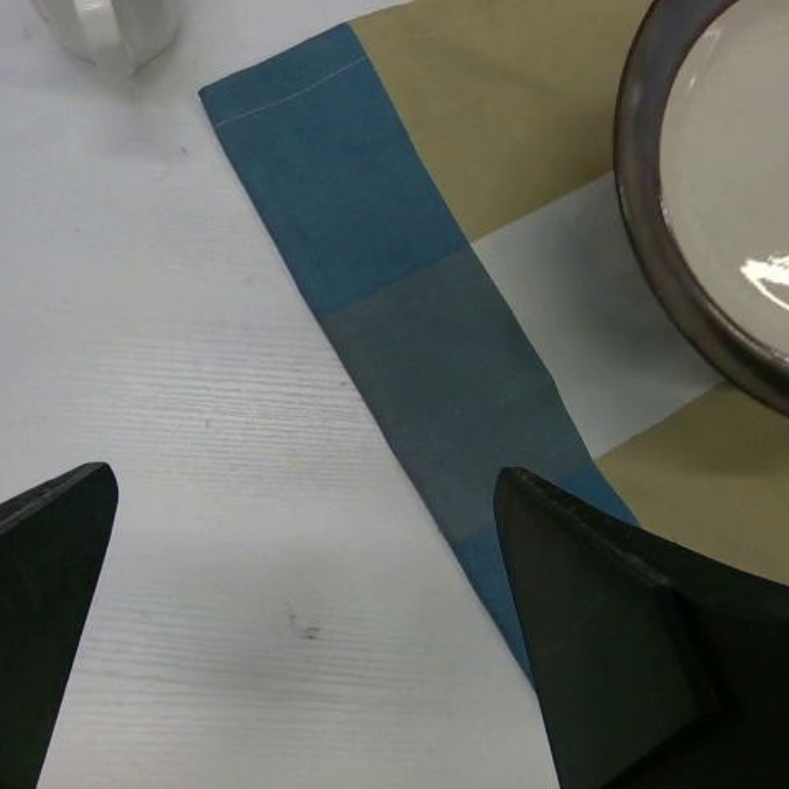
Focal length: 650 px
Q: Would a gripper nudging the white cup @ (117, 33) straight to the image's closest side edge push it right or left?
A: left
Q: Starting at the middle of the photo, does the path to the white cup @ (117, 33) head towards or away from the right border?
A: away from
